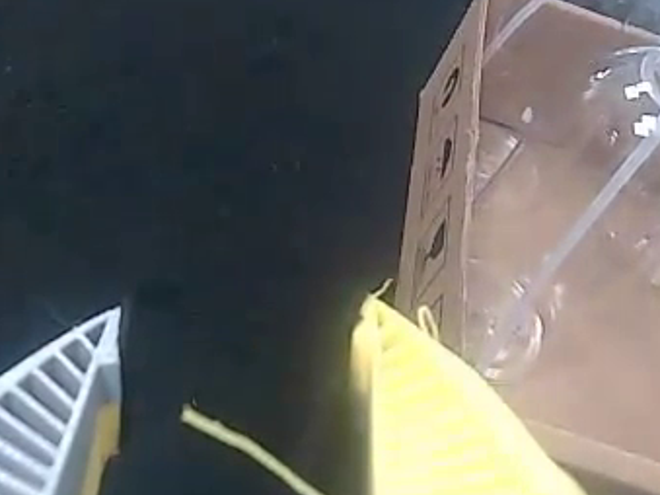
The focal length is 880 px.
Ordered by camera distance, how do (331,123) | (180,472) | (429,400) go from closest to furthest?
(429,400)
(180,472)
(331,123)

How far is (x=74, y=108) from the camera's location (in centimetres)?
25.6

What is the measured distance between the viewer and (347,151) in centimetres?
28.2

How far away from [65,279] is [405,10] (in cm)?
17.6

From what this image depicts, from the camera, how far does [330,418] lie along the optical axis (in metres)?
0.228

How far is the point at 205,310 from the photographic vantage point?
0.233 metres

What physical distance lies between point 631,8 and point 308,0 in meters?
0.124

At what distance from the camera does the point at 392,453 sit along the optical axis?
0.342ft

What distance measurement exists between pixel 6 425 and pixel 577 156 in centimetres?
24.3

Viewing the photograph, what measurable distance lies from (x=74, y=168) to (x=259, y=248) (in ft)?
0.188

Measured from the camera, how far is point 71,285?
0.224 m

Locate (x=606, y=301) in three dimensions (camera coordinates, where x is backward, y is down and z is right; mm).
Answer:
(-277, 15, 81)

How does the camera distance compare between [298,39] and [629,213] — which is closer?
[629,213]

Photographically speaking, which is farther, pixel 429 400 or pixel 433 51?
pixel 433 51

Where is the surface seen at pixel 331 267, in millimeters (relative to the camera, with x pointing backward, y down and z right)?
(-254, 6, 0)

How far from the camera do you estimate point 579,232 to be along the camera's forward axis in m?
0.222

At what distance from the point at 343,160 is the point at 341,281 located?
0.148 feet

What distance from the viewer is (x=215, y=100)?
0.905 ft

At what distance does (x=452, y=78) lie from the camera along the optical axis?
0.904 ft

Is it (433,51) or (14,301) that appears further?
(433,51)

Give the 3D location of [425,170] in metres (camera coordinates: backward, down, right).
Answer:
(-0.270, -0.023, 0.028)

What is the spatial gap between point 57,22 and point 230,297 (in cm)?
11.0

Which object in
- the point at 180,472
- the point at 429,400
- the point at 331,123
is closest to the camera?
the point at 429,400
